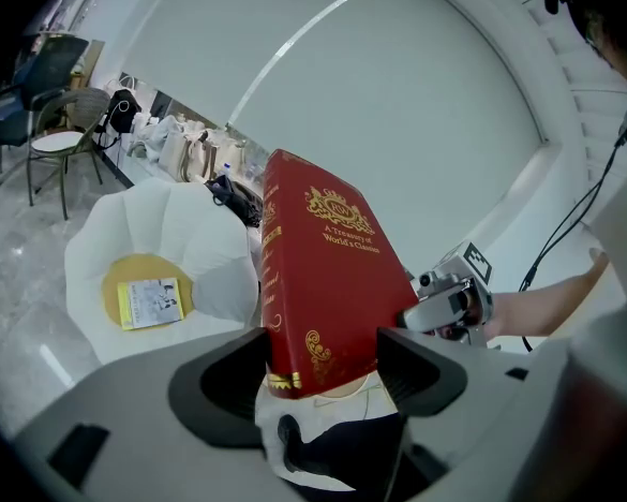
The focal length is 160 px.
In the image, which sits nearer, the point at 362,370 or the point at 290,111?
the point at 362,370

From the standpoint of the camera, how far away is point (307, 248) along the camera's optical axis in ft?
0.34

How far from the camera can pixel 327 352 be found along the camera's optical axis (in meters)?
0.08

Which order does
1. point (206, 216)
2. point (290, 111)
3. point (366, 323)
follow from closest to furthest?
point (366, 323)
point (206, 216)
point (290, 111)

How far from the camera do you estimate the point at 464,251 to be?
163mm

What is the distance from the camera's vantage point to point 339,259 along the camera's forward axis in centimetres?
11.1

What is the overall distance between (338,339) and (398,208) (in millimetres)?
1028

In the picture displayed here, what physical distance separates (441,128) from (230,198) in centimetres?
119.3

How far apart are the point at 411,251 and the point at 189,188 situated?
1.36m

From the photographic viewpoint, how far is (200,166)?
2.716ft

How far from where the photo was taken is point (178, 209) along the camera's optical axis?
1.948 ft

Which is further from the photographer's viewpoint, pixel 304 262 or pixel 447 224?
pixel 447 224

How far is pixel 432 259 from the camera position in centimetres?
105.8

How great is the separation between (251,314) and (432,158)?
1.25 metres

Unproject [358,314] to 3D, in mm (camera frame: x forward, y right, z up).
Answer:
(99, 29, -42)

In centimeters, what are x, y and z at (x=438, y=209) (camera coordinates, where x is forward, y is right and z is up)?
(87.9, 81.4, 27.4)

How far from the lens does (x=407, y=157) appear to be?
770mm

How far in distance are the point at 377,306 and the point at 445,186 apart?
1.13 metres

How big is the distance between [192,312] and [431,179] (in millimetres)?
1436

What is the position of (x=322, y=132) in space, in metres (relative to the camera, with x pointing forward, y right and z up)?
(0.777, 0.041, 0.650)

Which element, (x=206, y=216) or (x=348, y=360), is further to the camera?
(x=206, y=216)

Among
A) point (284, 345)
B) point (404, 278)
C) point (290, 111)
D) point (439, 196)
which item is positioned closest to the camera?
point (284, 345)

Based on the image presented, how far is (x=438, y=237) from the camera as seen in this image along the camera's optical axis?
0.97 m
